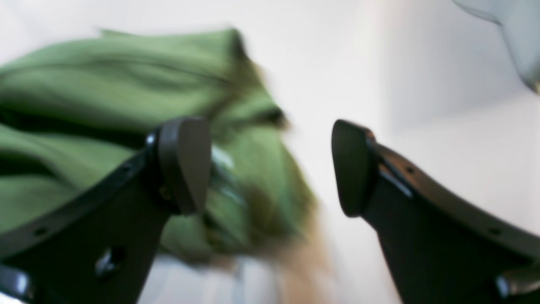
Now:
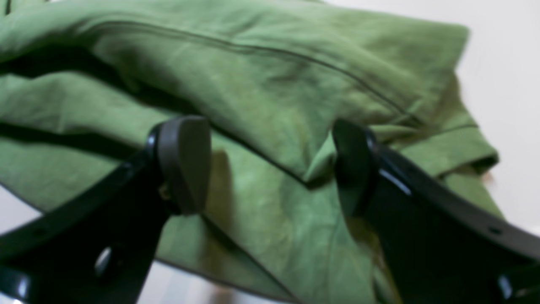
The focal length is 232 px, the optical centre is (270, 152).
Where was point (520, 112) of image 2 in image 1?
[316, 79]
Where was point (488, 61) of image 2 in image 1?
[291, 53]
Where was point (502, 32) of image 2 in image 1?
[300, 35]
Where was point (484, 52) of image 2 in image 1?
[288, 49]
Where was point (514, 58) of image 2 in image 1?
[309, 48]
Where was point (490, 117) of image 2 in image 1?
[296, 86]
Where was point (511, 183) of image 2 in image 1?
[313, 122]
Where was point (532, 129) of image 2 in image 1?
[325, 88]
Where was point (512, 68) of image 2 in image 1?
[308, 54]
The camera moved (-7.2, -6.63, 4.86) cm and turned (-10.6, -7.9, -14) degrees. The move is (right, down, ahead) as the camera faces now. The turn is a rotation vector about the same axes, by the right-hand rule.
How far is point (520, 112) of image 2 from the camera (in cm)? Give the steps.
In image 1: (316, 79)
Lens distortion: small
Without the rotation = (316, 79) rotated by (10.6, 7.9, 14) degrees = (380, 44)
Shift in x = 380 - 520 = -140 px
Pixels from centre = 380 - 270 = 110 px
Depth = (focal length * move right - pixels from centre * move ahead) / shift = (232 * (-7.2) - 110 * 4.86) / (-140) = (-1670.4 - 534.6) / (-140) = -2205 / (-140) = 15.8 cm
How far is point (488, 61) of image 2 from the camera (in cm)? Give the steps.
In image 1: (291, 53)
Lens distortion: small
Without the rotation = (291, 53) rotated by (10.6, 7.9, 14) degrees = (360, 7)
Shift in x = 360 - 488 = -128 px
Pixels from centre = 360 - 270 = 90 px
Depth = (focal length * move right - pixels from centre * move ahead) / shift = (232 * (-7.2) - 90 * 4.86) / (-128) = (-1670.4 - 437.4) / (-128) = -2107.8 / (-128) = 16.5 cm
